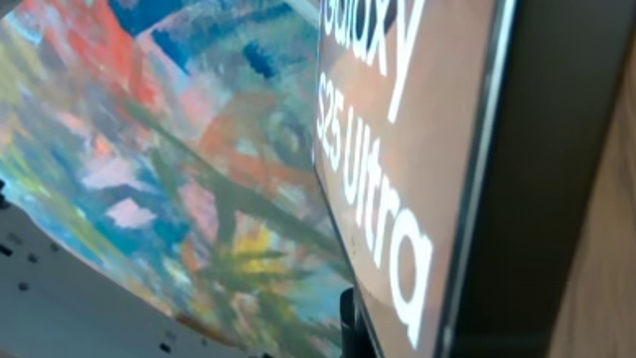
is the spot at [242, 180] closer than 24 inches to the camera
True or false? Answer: False.
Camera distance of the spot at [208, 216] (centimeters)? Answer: 123.1 centimeters.
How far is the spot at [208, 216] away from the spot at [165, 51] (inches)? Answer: 16.7 inches.
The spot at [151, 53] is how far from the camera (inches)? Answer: 37.3 inches.
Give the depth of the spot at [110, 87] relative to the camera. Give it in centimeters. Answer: 104.1 centimeters.
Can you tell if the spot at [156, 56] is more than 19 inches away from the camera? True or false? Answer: True.
